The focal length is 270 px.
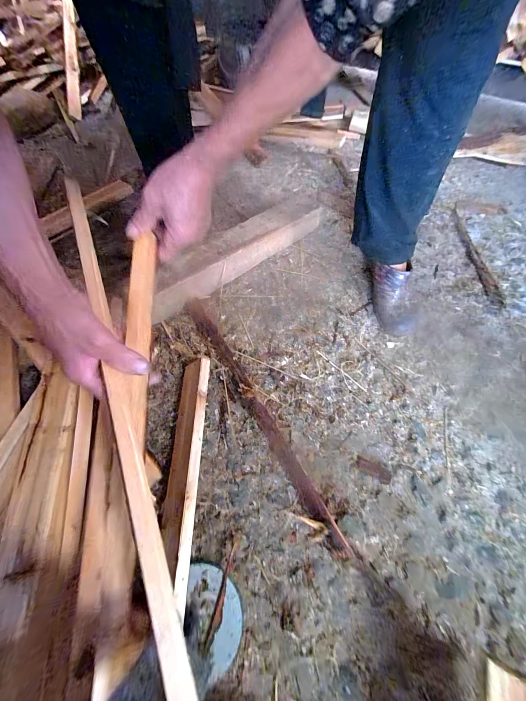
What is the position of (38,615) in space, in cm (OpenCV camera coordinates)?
(-20.8, 24.5, 24.7)

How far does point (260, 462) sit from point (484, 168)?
947 mm

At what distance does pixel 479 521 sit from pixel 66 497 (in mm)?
544

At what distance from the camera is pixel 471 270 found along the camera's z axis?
1.907ft

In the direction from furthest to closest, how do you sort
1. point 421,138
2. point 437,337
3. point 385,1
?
point 437,337
point 421,138
point 385,1

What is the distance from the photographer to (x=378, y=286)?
1.707 ft

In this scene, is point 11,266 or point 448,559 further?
point 448,559

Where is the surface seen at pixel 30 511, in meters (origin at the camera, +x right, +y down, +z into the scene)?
(-0.249, 0.173, 0.286)

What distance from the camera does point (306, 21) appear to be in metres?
0.20

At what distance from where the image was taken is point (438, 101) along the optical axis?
0.31 meters

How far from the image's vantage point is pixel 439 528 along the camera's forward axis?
1.243 feet

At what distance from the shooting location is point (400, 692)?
0.995ft

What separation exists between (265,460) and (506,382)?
45.3 cm

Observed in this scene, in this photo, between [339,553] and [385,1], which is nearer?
[385,1]

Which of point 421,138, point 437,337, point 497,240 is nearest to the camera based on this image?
point 421,138

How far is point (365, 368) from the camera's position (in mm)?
489

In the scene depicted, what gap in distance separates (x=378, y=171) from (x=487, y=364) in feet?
1.29

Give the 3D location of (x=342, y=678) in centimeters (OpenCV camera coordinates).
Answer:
(9.2, 38.0, 31.0)

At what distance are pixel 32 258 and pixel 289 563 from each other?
1.486 ft

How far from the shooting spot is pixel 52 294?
0.774ft

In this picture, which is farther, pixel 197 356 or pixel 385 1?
pixel 197 356

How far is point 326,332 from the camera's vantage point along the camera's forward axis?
517 mm

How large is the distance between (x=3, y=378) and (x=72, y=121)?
3.011ft
